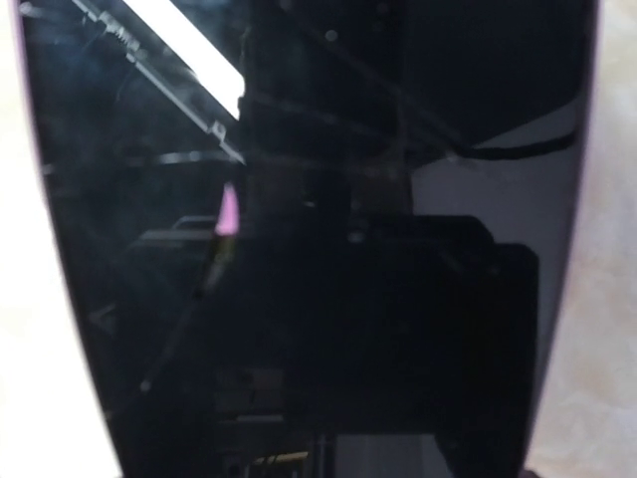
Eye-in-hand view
pixel column 103, row 84 camera distance	8.3 in
camera-to-pixel column 246, row 404 distance	7.9 in
lens-to-pixel column 288, row 420 distance	7.9 in
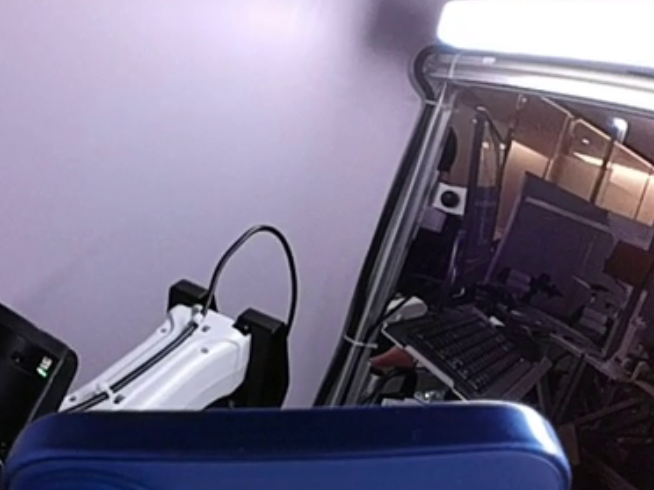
pixel column 586, row 215 camera distance	157.1 in
camera-to-pixel column 373, row 443 distance	2.6 in
lens-to-pixel column 159, row 443 distance	2.5 in
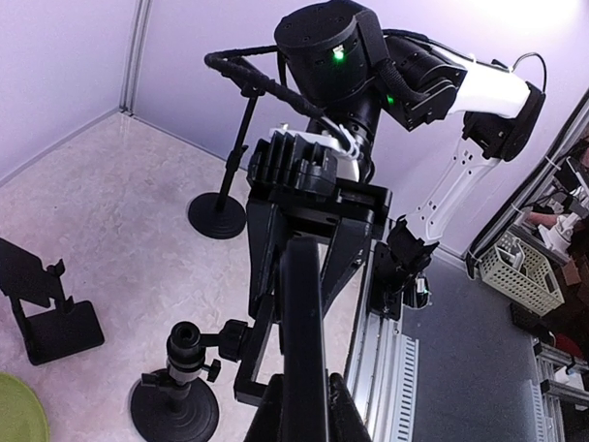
pixel column 366, row 389 camera distance	19.0 in
camera-to-pixel column 536, row 158 distance	25.3 in
lens-to-pixel column 204, row 408 distance	14.9 in
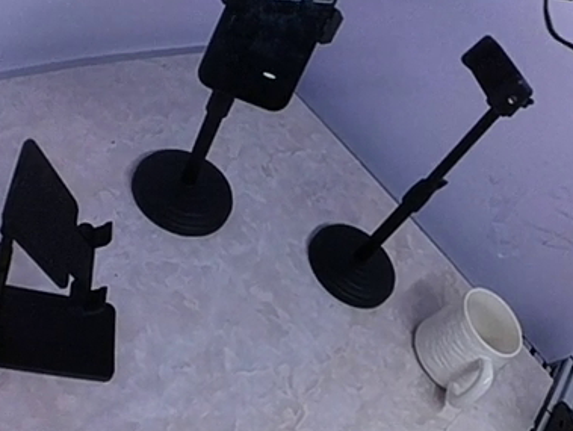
pixel column 478, row 298 camera distance	22.6 in
camera-to-pixel column 307, row 301 distance	22.0 in
lens-to-pixel column 460, row 8 distance	27.9 in
